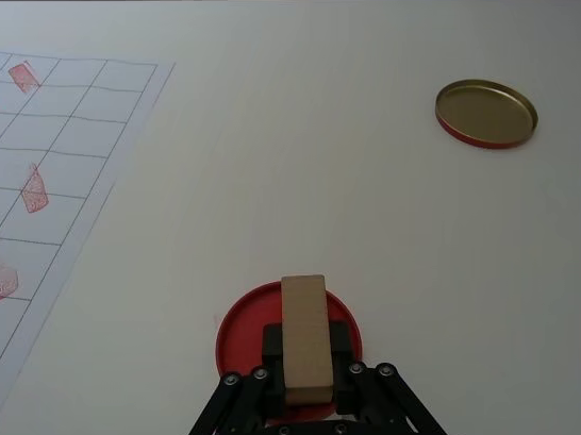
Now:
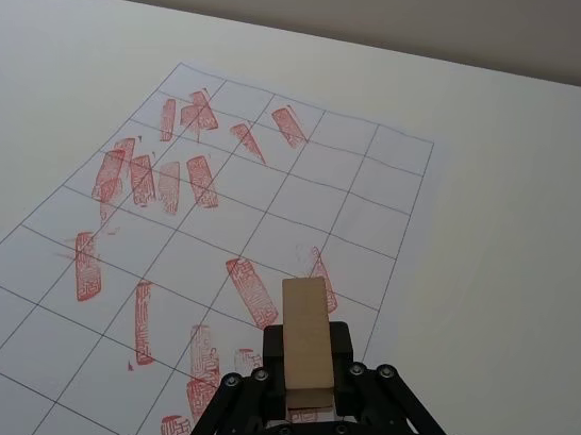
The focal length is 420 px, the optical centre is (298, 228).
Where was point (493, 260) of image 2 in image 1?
[195, 141]
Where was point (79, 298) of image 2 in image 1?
out of view
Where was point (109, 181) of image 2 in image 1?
out of view
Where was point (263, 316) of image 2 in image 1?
out of view
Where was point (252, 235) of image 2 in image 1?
out of view
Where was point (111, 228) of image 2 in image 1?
out of view
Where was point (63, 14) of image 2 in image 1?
out of view
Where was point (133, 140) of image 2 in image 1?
out of view
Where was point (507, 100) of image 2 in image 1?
[228, 21]
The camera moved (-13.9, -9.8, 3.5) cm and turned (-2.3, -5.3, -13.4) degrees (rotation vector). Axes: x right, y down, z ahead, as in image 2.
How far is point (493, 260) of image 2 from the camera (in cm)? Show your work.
Same point in image 1: (195, 141)
Lens distortion: small
Without the rotation = (195, 141) rotated by (2.3, 5.3, 13.4) degrees = (259, 108)
Shift in x = 259 - 493 = -234 px
Pixels from centre = 259 - 298 = -39 px
Depth = (focal length · move right - pixels from centre · move ahead) / shift = (420 · (-13.9) - (-39) · 3.5) / (-234) = (-5838 - (-136.5)) / (-234) = -5701.5 / (-234) = 24.4 cm
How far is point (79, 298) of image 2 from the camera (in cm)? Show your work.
Same point in image 1: out of view, so can't triangulate
Depth by eye ≈ 22.3 cm
